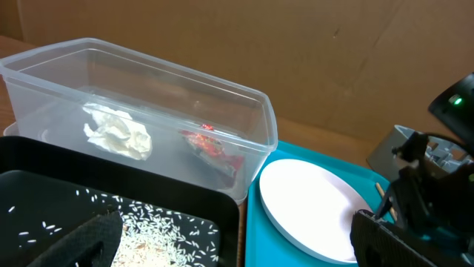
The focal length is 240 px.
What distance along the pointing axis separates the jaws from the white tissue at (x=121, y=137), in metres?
0.172 m
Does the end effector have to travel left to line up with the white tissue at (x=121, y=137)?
yes
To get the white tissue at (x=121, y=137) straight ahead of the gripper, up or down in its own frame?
down
